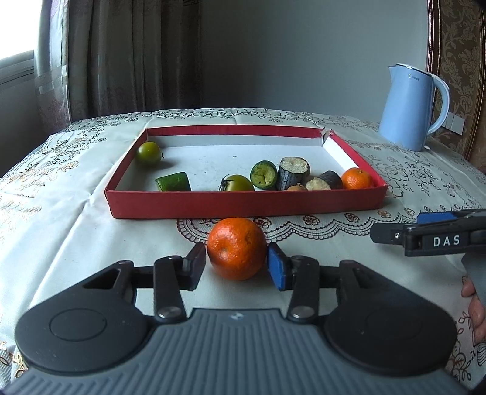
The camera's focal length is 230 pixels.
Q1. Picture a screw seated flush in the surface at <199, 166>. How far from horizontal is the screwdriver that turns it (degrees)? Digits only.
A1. 89

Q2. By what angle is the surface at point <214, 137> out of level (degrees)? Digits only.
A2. 69

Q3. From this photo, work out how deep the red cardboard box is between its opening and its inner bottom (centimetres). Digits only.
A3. 3.0

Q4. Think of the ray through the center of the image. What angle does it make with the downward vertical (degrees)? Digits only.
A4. 55

